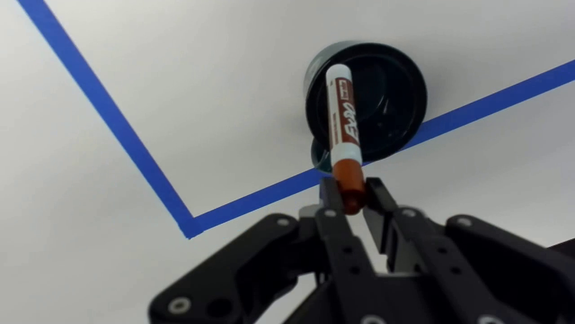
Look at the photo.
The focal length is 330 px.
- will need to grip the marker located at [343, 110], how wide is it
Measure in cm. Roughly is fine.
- I'd estimate 2 cm.
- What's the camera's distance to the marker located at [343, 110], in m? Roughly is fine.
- 0.21 m.
